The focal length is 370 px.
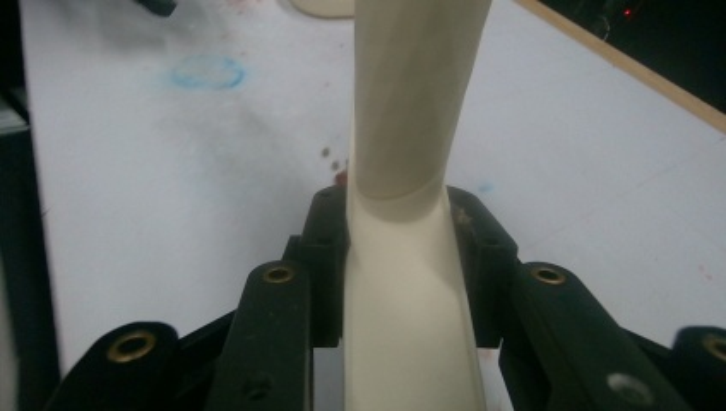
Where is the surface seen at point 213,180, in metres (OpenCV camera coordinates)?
(-0.082, -0.014, 0.205)

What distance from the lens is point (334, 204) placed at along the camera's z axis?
96mm

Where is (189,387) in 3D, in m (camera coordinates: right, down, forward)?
(-0.029, 0.030, 0.061)

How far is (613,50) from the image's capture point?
466 mm

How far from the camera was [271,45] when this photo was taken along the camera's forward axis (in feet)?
1.000

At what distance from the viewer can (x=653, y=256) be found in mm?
225

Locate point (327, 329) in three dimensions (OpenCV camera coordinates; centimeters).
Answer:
(-0.7, 2.6, 7.9)

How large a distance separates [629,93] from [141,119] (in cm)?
41.7

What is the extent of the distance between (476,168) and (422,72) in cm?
19.0

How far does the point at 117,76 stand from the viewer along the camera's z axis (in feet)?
0.817

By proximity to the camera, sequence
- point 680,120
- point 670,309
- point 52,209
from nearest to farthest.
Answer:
point 52,209, point 670,309, point 680,120

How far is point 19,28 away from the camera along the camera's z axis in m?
0.269

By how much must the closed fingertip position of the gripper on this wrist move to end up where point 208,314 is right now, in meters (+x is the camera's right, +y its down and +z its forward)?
(-0.075, 0.040, 0.047)

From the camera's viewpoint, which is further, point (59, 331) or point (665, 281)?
point (665, 281)

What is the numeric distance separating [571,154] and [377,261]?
24.9 cm

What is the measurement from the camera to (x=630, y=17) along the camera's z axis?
1634mm

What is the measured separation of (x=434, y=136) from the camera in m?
0.084

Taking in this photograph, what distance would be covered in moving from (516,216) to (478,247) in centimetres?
16.4

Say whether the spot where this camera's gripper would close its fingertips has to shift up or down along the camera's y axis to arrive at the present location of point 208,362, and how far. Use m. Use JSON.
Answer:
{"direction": "down", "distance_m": 0.022}

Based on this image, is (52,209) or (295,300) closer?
(295,300)

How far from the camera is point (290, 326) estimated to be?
0.059 m

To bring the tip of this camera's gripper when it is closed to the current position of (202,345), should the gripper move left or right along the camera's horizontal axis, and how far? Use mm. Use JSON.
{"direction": "left", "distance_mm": 37}

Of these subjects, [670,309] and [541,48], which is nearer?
[670,309]

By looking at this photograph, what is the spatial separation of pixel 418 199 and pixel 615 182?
9.35 inches

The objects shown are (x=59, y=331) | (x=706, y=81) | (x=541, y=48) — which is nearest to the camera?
(x=59, y=331)

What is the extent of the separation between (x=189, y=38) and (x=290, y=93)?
102 millimetres

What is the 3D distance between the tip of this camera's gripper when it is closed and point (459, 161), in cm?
15.3
